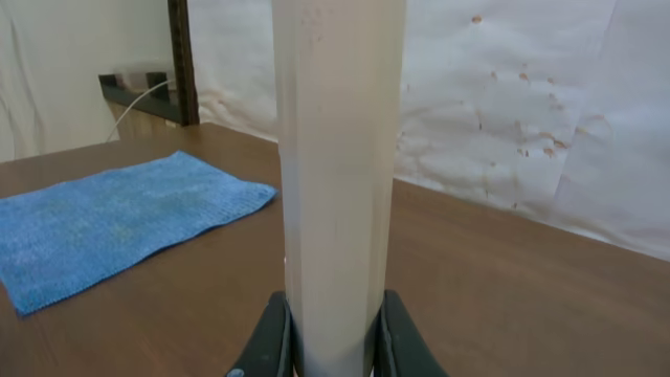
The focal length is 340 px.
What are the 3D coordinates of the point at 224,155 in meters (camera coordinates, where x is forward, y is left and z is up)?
(0.685, 0.217, 0.070)

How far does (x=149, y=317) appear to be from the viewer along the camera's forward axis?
0.30m

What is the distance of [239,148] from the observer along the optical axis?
2.385 ft

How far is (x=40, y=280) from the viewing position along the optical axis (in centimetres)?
33.9

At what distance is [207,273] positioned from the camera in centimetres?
35.4

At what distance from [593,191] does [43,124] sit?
6.002 feet

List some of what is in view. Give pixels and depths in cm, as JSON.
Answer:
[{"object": "dark post", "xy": [180, 63], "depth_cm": 91.5}]

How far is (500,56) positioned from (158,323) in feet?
1.60

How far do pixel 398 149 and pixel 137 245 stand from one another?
0.40 meters

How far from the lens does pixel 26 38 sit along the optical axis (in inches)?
50.99

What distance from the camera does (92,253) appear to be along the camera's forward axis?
1.242 feet

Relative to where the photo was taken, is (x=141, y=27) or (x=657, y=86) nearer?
(x=657, y=86)

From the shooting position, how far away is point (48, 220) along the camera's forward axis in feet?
1.45

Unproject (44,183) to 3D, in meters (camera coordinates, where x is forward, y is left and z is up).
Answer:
(0.551, 0.468, 0.011)

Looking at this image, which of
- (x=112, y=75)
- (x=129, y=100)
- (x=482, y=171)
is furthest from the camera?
(x=112, y=75)

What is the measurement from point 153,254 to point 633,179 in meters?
0.55

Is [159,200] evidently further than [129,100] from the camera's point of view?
No

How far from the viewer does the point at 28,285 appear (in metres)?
0.33
